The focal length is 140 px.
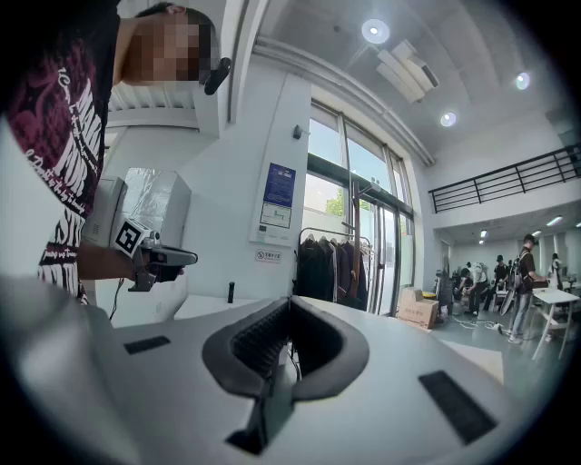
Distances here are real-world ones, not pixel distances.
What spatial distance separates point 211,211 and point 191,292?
0.749 metres

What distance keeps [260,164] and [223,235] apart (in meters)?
0.809

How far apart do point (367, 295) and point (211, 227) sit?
161.9 cm

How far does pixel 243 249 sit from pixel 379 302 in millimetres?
2614

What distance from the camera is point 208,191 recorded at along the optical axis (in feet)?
3.721

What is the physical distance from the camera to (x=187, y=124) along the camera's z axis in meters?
1.032

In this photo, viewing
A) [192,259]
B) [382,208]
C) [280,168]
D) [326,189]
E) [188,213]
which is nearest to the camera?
[192,259]

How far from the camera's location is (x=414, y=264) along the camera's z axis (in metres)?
2.834

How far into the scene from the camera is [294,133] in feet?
4.969

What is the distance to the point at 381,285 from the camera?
7.249ft

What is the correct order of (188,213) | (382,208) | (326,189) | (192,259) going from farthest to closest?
(382,208) → (326,189) → (188,213) → (192,259)

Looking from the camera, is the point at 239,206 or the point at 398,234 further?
the point at 398,234

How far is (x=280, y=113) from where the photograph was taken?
152.4 cm

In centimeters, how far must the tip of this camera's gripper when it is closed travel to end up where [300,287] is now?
125.3

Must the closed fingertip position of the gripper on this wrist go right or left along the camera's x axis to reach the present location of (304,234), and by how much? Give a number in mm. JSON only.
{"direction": "right", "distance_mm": 154}

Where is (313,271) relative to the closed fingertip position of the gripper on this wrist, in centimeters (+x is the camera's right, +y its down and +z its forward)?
(21.6, 30.8, 109.8)

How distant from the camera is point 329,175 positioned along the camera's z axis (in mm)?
2022

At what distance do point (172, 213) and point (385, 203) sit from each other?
338.6 centimetres

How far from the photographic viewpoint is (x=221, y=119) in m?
1.056

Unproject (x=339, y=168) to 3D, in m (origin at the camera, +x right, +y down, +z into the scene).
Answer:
(0.801, -1.039, 2.081)

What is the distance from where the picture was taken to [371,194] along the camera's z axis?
7.780 feet

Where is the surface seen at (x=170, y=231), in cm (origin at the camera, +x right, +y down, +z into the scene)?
(-84.0, -0.1, 77.7)

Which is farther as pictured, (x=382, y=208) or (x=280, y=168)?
(x=382, y=208)

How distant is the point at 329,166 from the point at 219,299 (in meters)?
2.247

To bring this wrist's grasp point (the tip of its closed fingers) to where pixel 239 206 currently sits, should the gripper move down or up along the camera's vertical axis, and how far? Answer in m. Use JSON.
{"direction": "up", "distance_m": 0.283}

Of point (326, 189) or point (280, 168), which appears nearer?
point (280, 168)

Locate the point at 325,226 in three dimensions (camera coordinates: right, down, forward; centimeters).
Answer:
(50.4, -6.7, 194.3)
